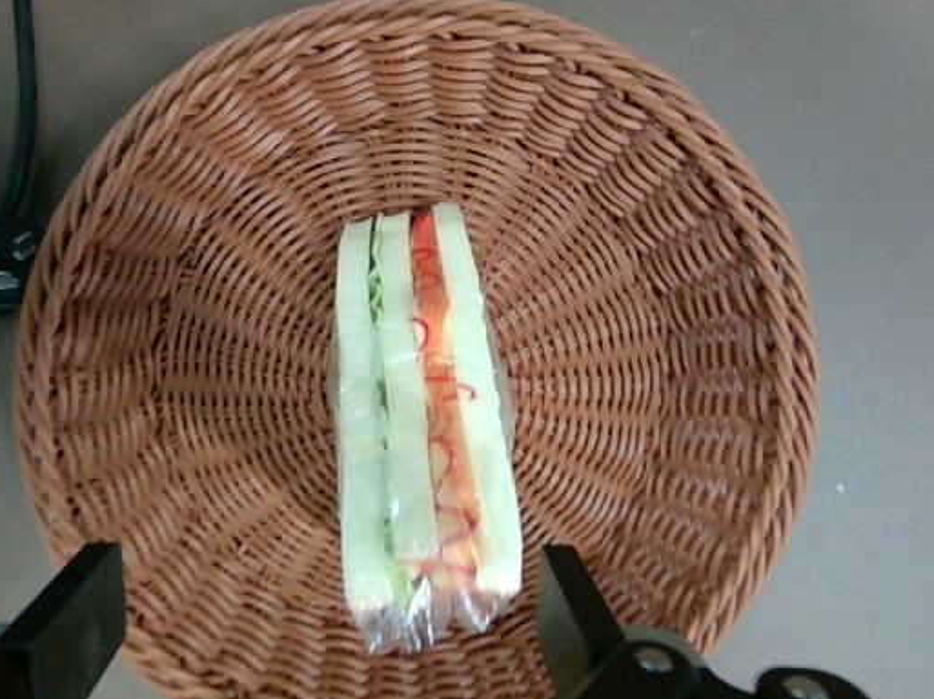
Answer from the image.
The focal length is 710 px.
Pulling the basket at (166,428) toward the side edge of the photo it's closest to: left or right?
=> left
If you read the photo like a line of Hebrew text, does the basket at (166,428) come before or after the middle?
=> after
